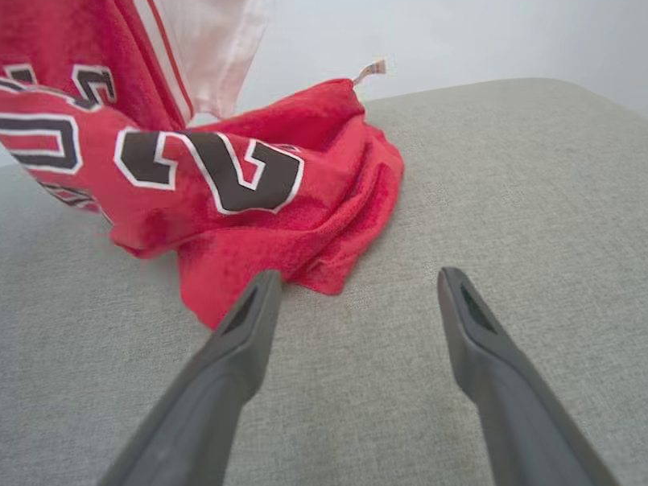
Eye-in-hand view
Input: I need the actual distance from the garment near (x=258, y=183) to the point at (x=574, y=261), not the on-screen one. In mm, please. No need to be exact.
Output: about 175mm
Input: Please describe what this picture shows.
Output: A crumpled red garment with black, white-outlined characters lies partly on a grey surface, with two dark gripper fingers in the foreground.
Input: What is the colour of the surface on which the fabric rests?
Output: Grey
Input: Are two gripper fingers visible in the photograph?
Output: Yes, two gripper fingers are visible.
